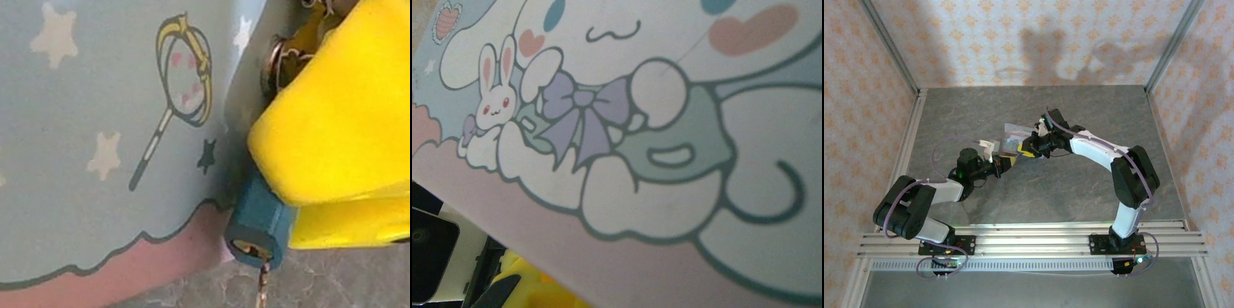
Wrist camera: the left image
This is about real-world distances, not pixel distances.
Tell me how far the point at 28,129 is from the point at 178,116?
0.097 feet

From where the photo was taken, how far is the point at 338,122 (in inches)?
3.68

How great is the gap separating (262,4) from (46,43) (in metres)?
0.05

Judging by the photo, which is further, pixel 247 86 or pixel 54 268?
pixel 247 86

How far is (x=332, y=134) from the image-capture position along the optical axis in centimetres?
9.4

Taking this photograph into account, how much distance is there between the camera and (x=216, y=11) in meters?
0.09

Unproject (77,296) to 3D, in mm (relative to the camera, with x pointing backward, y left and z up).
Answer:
(-83, 18, -20)

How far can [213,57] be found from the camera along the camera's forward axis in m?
0.09

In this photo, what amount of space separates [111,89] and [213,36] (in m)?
0.02

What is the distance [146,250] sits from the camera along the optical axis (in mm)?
95

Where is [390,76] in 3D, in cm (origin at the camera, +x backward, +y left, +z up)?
(-9.2, -3.0, 1.2)

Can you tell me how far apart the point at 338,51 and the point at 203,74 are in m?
0.02

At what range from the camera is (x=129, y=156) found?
84 mm

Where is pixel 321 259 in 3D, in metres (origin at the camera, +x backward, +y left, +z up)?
(-0.311, -0.064, -0.057)

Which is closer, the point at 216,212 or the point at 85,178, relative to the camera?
the point at 85,178

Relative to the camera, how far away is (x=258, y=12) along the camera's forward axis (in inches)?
3.93

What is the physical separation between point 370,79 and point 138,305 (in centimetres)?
15.9

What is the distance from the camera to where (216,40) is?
0.09 meters

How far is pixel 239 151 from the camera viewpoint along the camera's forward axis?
0.359 ft

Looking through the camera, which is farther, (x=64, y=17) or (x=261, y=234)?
(x=261, y=234)
